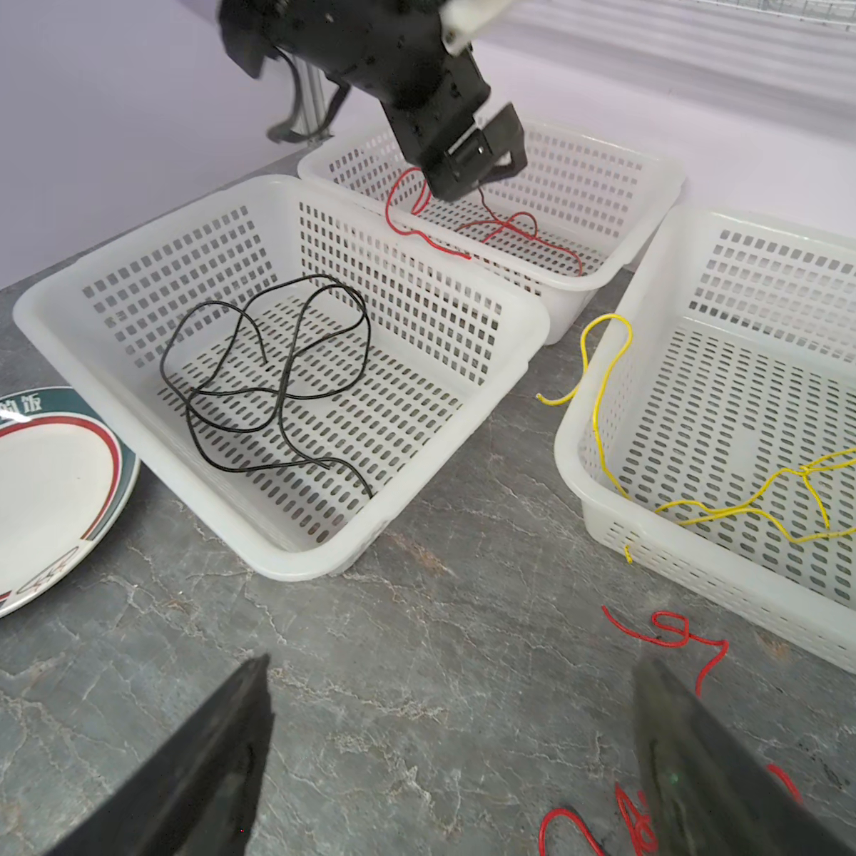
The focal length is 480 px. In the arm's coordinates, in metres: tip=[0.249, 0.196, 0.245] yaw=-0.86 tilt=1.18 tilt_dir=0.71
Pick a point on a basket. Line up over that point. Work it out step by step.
Basket: at (460, 331)
Where the gripper would land: (447, 795)
Error right in the image ~ 0.013 m
Error up in the image ~ 0.306 m
Image right, in the arm's axes = (cos(yaw), sin(yaw)) = (cos(-0.86), sin(-0.86)) = (0.652, -0.758)
Image up, in the arm's axes = (-sin(yaw), cos(yaw)) = (0.758, 0.652)
Move = error right * image right + error up * image up = 0.013 * (0.652, -0.758) + 0.306 * (0.758, 0.652) = (0.240, 0.190) m
Target = tip + move = (0.249, 0.196) + (0.240, 0.190) = (0.489, 0.386) m
Distance to move = sqrt(0.240**2 + 0.190**2) = 0.306 m
Lined up already (within 0.02 m)? 0.306 >= 0.02, so no
